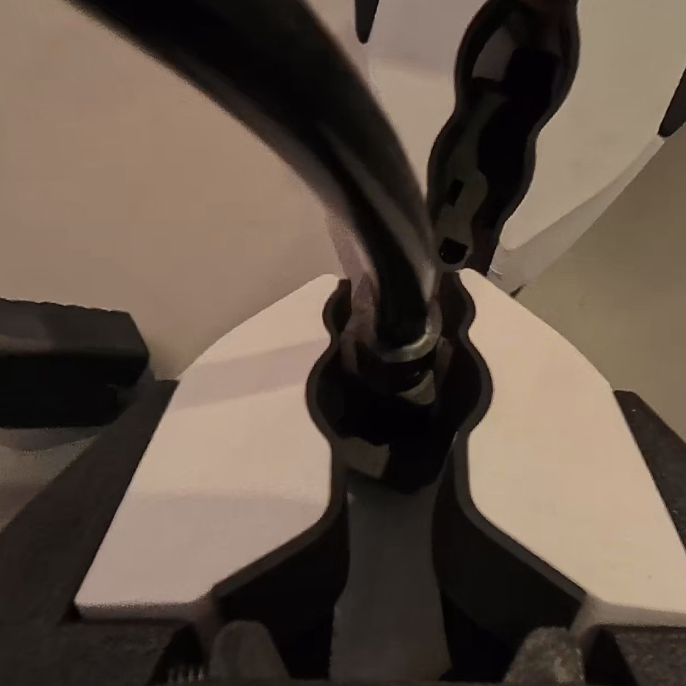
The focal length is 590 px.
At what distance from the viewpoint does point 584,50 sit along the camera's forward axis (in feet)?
0.387

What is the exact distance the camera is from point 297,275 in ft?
0.594

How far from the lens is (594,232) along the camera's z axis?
182 millimetres

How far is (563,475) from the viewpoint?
3.02 inches

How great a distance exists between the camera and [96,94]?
0.639ft

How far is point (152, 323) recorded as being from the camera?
17.9 centimetres

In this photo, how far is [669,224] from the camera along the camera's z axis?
18.2cm

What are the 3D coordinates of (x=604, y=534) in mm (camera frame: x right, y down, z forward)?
(32, 23, 69)

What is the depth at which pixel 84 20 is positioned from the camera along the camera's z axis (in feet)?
0.658

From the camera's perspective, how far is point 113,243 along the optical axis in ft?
0.604
